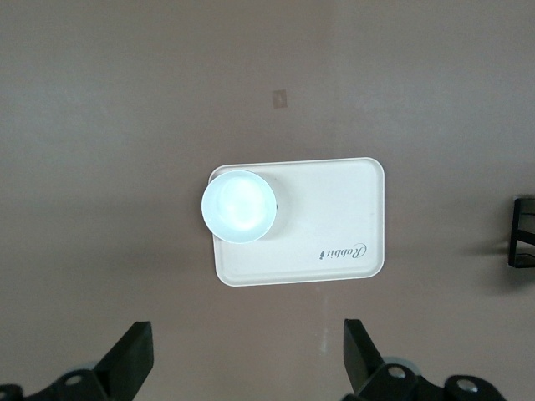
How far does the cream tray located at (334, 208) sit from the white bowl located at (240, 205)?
My estimate is 167 millimeters.
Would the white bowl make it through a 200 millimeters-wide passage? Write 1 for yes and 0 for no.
1
